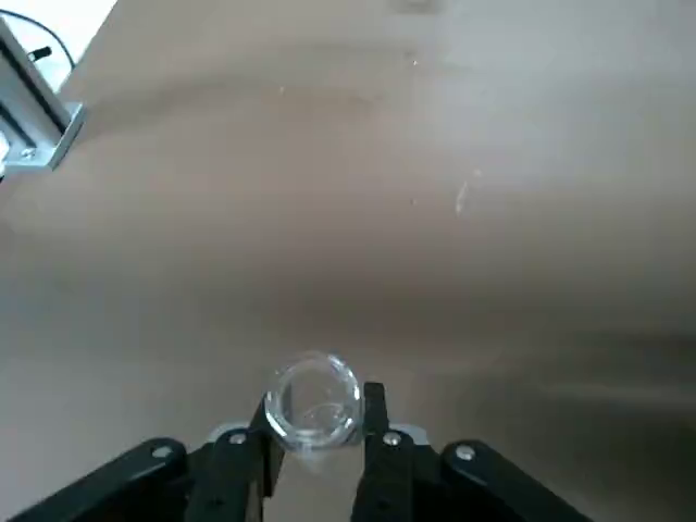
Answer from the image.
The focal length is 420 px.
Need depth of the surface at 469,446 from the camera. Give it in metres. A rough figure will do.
I'd estimate 0.10 m.
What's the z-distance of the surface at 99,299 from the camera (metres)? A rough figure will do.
I'd estimate 0.29 m.
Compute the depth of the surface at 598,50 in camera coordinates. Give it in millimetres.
I'd estimate 443 mm.
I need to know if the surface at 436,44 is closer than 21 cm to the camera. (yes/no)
No.
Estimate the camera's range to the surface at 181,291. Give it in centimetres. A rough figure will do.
Looks like 30 cm.
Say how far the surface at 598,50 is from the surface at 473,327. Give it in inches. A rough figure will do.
About 14 in, straight-line.
